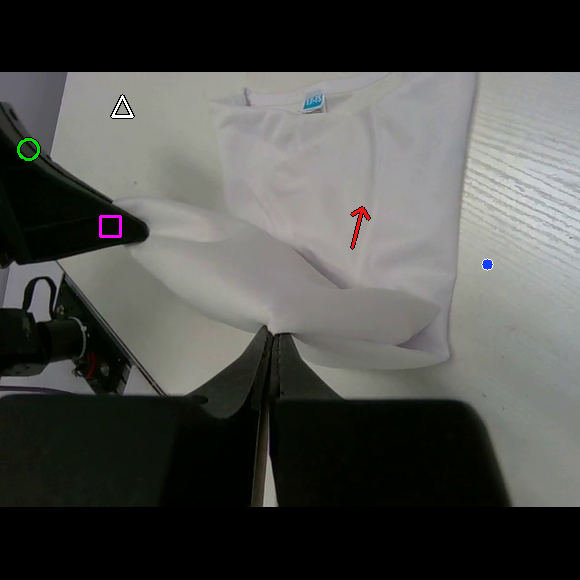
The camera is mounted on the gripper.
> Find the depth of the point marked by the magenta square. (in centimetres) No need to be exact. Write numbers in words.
Twenty-six centimetres
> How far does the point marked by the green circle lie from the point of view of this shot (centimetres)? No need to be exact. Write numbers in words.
Twenty-three centimetres
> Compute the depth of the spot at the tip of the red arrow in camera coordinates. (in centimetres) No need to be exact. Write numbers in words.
Thirty centimetres
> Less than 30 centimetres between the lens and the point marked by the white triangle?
No
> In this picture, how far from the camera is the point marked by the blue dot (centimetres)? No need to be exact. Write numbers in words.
Twenty-five centimetres
